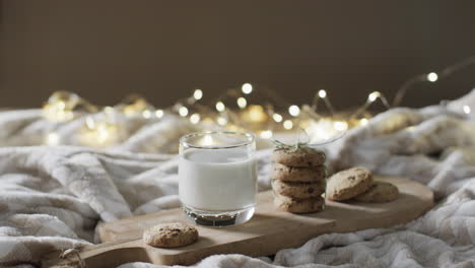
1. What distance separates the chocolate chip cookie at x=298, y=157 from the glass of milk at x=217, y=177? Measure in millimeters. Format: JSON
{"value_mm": 88}
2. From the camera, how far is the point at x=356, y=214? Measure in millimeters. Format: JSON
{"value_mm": 1030}
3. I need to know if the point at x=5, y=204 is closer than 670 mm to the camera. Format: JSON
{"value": false}
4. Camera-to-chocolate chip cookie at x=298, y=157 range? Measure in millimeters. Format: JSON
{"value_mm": 1014}
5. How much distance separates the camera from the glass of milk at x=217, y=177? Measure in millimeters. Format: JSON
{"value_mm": 991}
